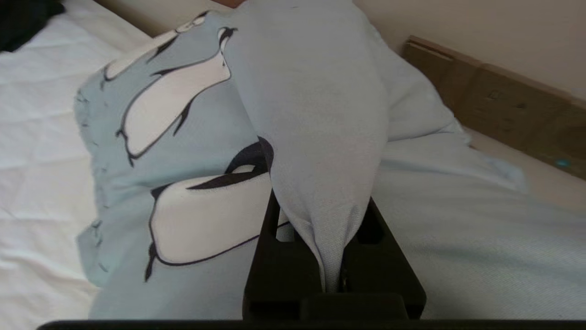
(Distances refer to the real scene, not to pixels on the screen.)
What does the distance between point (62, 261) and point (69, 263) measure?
10 millimetres

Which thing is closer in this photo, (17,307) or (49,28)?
(17,307)

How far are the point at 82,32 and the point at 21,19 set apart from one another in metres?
0.127

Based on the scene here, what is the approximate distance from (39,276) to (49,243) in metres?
0.046

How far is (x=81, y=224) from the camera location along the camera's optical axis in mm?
441

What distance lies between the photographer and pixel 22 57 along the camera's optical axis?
646 mm

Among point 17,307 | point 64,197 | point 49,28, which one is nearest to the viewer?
point 17,307

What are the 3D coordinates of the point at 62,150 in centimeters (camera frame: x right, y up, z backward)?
(-40.0, 2.9, -50.9)

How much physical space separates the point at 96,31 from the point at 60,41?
80mm

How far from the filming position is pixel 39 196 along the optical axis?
46.5cm

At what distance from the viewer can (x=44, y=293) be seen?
0.398 meters

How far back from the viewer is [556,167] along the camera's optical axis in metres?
0.346

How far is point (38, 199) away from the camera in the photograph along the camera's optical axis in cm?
46.2

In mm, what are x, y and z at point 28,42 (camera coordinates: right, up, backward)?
(-605, 285, -672)

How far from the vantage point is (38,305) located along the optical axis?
0.392m

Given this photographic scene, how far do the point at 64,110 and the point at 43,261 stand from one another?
29.1cm

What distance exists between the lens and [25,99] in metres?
0.580

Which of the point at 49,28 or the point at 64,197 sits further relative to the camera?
the point at 49,28

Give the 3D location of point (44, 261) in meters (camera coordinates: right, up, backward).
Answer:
(-0.351, -0.133, -0.416)

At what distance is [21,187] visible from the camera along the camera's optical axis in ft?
1.557

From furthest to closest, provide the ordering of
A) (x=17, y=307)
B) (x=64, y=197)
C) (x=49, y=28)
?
(x=49, y=28), (x=64, y=197), (x=17, y=307)

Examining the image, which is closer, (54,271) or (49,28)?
(54,271)
